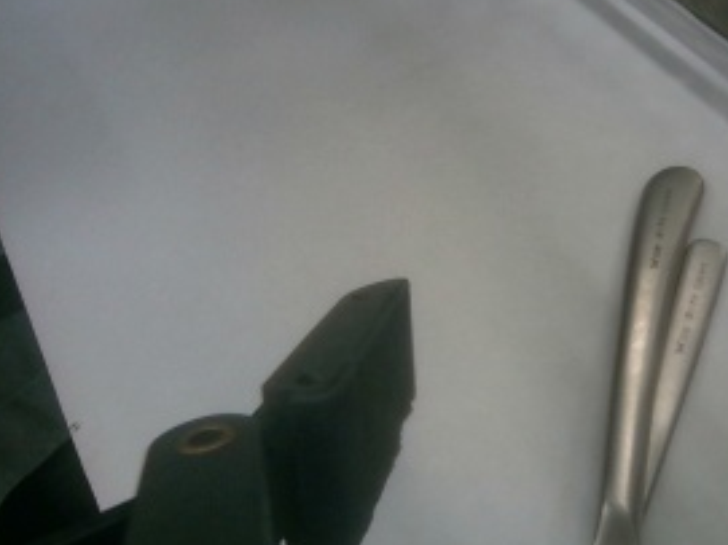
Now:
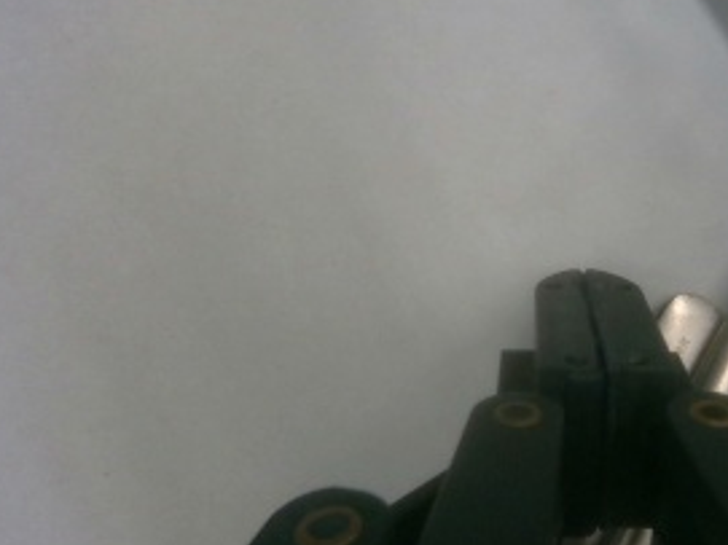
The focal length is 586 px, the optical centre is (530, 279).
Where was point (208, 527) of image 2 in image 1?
[452, 438]
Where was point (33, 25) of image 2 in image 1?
[309, 179]
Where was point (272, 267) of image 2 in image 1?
[465, 280]
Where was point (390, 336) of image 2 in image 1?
[544, 306]
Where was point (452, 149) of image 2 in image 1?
[559, 196]
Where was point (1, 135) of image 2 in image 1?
[299, 239]
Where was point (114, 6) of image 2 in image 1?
[351, 161]
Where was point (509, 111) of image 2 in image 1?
[589, 170]
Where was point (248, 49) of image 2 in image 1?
[430, 167]
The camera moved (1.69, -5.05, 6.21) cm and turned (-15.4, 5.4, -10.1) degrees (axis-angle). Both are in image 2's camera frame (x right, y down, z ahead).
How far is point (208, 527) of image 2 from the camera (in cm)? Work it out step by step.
Same point in image 1: (452, 438)
Lens distortion: small
With the camera's turn undone = (452, 438) rotated by (15.4, -5.4, 10.1) degrees = (386, 258)
Shift in y = 258 - 527 = -269 px
Pixels from centre = 258 - 279 = -21 px
Depth = (focal length × move down - pixels from centre × move ahead) / shift = (586 × (-5.05) - (-21) × 6.21) / (-269) = (-2959.3 - (-130.41)) / (-269) = -2828.89 / (-269) = 10.5 cm
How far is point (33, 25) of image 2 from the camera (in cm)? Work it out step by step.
Same point in image 1: (309, 179)
Lens distortion: small
With the camera's turn undone = (309, 179) rotated by (15.4, -5.4, 10.1) degrees = (257, -53)
Shift in x = 257 - 33 = 224 px
Pixels from centre = 257 - 530 = -273 px
Depth = (focal length × move right - pixels from centre × move ahead) / shift = (586 × 1.69 - (-273) × 6.21) / 224 = (990.34 - (-1695.33)) / 224 = 2685.67 / 224 = 12.0 cm
